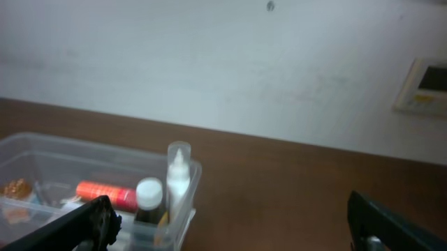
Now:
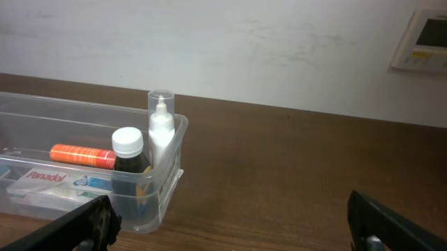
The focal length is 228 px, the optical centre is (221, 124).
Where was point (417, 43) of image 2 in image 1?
[419, 88]
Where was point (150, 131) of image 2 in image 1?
[168, 180]
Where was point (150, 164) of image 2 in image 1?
[166, 211]
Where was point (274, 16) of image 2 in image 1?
[283, 59]
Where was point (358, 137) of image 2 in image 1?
[363, 175]
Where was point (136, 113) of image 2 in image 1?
[155, 158]
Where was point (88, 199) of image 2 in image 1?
hidden
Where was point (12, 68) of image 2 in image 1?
[40, 97]
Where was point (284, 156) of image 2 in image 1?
[290, 196]
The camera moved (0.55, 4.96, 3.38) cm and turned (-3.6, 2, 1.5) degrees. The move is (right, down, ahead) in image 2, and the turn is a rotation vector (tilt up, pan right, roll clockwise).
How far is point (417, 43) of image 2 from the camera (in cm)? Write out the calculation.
Match in image 1: (419, 88)
Lens distortion: small
With the camera's turn undone = (419, 88) rotated by (3.6, -2, -1.5) degrees = (407, 69)
Parallax in y = 69 − 43 = 26 px
Pixels from centre = 69 − 124 = -55 px
Depth = (focal length × move down − pixels from centre × move ahead) ÷ parallax = (228 × 4.96 − (-55) × 3.38) ÷ 26 = (1130.88 − (-185.9)) ÷ 26 = 1316.78 ÷ 26 = 50.6 cm
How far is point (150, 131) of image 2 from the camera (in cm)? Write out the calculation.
Match in image 1: (168, 180)
Lens distortion: small
With the camera's turn undone = (168, 180) rotated by (3.6, -2, -1.5) degrees = (162, 167)
Parallax in y = 167 − 131 = 36 px
Pixels from centre = 167 − 124 = 43 px
Depth = (focal length × move down − pixels from centre × move ahead) ÷ parallax = (228 × 4.96 − 43 × 3.38) ÷ 36 = (1130.88 − 145.34) ÷ 36 = 985.54 ÷ 36 = 27.4 cm
